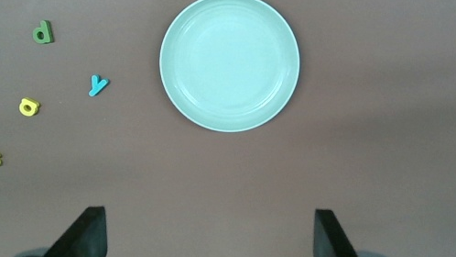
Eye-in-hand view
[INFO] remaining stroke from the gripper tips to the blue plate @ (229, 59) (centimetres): 37
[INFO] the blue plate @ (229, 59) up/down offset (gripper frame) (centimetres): up: 6
